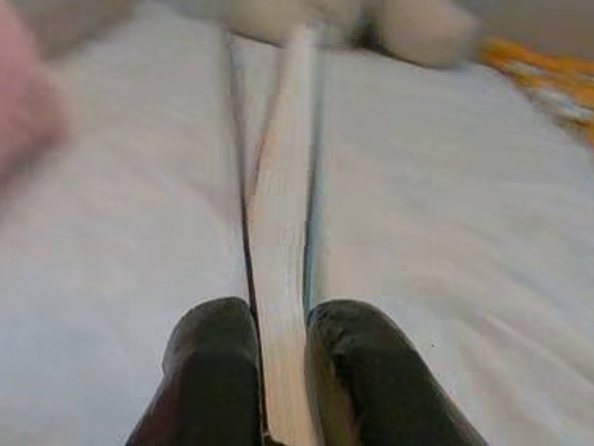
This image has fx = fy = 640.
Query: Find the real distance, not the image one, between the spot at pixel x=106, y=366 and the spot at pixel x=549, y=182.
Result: around 65.2 centimetres
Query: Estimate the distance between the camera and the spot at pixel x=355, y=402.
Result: around 6.9 centimetres
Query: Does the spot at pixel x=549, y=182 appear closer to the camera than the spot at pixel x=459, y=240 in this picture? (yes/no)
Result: no
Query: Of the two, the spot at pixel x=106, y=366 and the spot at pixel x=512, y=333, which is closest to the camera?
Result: the spot at pixel x=106, y=366
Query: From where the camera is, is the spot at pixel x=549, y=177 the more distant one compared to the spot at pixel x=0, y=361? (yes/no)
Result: yes
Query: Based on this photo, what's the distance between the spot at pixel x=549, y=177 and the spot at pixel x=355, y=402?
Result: around 86.8 centimetres
